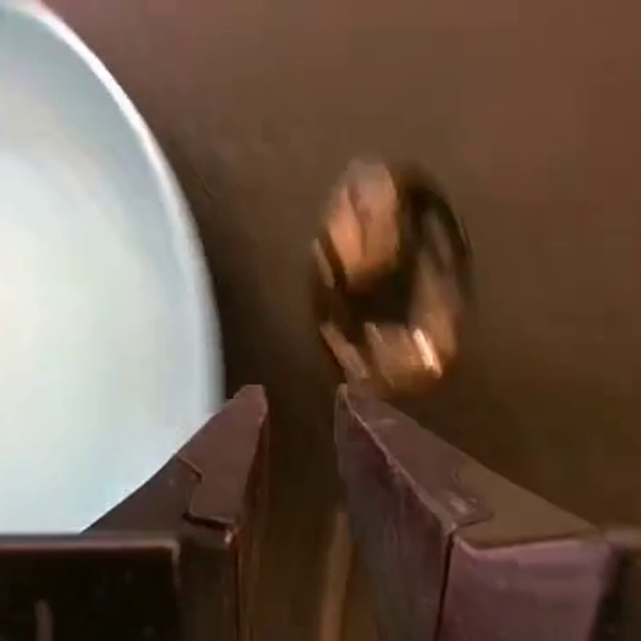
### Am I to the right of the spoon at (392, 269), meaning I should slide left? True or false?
false

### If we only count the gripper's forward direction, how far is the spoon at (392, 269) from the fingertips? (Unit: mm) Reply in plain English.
The forward distance from the fingertips along the tool axis to the spoon at (392, 269) is 62 millimeters.

